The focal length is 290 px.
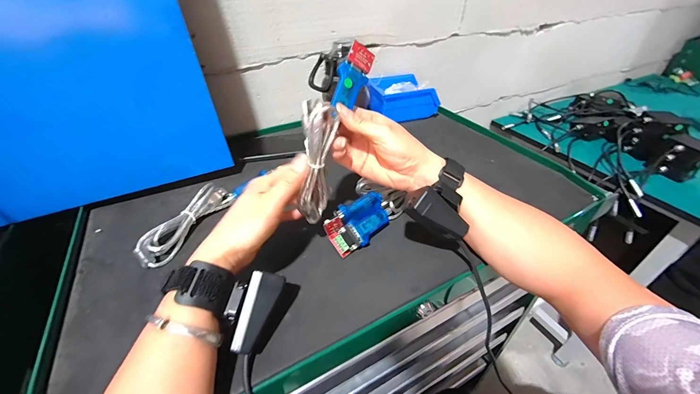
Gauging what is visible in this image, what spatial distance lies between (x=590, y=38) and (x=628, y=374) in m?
1.205

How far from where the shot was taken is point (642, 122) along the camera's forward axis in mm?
760

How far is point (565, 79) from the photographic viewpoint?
3.472 ft

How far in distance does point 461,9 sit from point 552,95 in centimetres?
57.0

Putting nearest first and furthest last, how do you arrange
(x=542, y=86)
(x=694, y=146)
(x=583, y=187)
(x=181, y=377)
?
(x=181, y=377)
(x=583, y=187)
(x=694, y=146)
(x=542, y=86)

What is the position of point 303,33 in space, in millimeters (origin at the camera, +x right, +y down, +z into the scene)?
(-89, -317, 570)

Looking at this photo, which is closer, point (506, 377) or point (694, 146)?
point (694, 146)

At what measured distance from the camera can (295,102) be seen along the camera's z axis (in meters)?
0.633

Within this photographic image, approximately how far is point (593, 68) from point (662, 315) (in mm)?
1224

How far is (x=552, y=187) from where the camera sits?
0.457m

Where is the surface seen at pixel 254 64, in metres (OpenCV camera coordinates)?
(-0.178, -0.248, 0.550)

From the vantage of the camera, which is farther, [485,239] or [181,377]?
[485,239]

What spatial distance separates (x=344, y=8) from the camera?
57.9 centimetres

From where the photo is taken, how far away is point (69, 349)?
0.273 meters

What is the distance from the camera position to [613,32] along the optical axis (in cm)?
105.0

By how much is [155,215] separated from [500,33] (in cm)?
91.5

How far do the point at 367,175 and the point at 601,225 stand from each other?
71.9 centimetres

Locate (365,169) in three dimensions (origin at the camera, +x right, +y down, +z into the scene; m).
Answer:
(0.019, -0.033, 0.358)

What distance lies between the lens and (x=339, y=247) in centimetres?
35.6

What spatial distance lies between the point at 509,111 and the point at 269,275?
100.0 cm

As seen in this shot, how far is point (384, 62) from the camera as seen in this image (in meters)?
0.677

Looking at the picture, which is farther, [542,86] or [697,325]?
[542,86]

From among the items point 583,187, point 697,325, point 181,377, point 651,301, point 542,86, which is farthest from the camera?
point 542,86
